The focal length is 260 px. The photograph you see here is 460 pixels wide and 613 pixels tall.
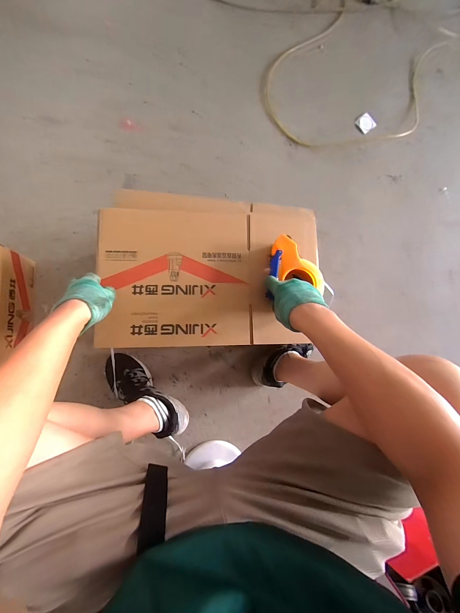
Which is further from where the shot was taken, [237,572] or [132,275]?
[132,275]

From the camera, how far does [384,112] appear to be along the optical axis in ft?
3.054

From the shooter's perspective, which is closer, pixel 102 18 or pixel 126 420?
pixel 126 420

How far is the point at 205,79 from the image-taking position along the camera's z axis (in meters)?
0.915

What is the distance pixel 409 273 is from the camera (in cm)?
93.4

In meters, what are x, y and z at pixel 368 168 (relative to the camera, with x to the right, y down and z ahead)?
(0.493, -0.490, 0.917)

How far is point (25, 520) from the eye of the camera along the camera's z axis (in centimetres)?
30.4

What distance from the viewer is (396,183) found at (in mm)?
920

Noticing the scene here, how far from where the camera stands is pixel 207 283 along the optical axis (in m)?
0.580

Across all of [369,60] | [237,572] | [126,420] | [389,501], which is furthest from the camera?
[369,60]

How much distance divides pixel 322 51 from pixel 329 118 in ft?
0.867

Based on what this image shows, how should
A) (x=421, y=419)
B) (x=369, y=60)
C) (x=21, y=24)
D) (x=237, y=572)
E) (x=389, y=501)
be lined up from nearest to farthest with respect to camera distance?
(x=237, y=572), (x=421, y=419), (x=389, y=501), (x=21, y=24), (x=369, y=60)

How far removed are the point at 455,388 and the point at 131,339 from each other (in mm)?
558

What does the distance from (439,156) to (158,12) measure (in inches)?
42.87

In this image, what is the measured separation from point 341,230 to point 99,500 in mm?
949

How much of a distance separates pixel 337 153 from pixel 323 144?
2.27 inches

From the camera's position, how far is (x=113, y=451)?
40.7cm

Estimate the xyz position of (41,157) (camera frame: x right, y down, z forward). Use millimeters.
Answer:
(-599, -471, 816)

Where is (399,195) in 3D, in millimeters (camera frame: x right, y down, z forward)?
(608, -397, 924)

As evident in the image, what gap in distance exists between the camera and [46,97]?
834 millimetres

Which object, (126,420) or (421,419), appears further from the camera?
(126,420)

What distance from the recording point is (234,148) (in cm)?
87.5

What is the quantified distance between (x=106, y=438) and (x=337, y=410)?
390 millimetres
